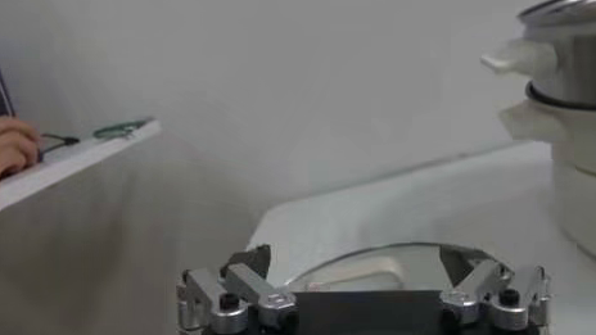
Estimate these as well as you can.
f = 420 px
If I'm looking through this camera, how far away is the handle at pixel x=525, y=58?
33 cm
